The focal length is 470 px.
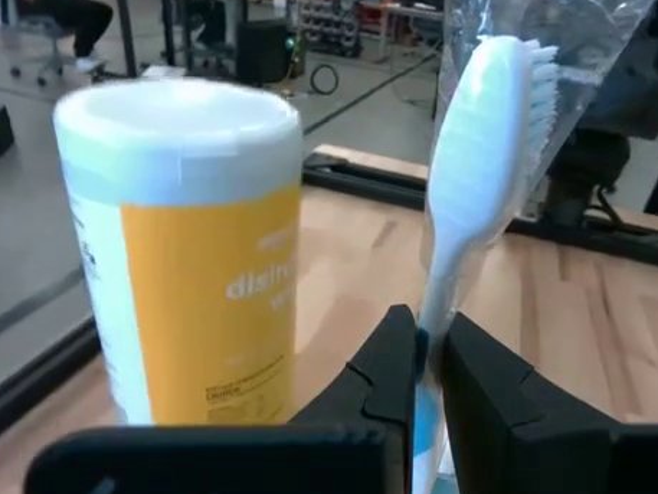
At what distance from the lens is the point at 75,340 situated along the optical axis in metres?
0.364

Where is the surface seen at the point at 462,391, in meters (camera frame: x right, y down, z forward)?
(0.023, 0.024, 0.076)

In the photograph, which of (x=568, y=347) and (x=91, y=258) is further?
(x=568, y=347)

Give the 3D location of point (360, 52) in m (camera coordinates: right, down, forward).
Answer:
(0.352, -2.105, 5.036)

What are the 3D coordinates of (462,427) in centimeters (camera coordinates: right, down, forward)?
(2.3, 3.0, 7.6)

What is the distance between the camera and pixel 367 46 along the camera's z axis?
5105mm

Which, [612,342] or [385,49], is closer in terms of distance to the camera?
[612,342]

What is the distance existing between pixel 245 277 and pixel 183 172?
0.189 ft

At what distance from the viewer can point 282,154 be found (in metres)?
0.207

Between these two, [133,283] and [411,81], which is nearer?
[133,283]

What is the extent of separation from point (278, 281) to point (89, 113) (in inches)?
4.19

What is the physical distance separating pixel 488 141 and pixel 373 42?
18.100ft

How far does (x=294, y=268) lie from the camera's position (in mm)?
250

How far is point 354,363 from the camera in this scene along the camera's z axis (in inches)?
3.06

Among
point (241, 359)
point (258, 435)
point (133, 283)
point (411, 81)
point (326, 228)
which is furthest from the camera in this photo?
point (411, 81)

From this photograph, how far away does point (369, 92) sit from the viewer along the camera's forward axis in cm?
451.3

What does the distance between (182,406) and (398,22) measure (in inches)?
216.37

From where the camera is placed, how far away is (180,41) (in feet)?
14.026

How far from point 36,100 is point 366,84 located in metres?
2.815

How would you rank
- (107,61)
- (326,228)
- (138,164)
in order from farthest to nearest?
1. (107,61)
2. (326,228)
3. (138,164)

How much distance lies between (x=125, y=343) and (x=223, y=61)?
449.3cm

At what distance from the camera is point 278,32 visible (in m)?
4.162

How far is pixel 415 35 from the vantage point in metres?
5.132
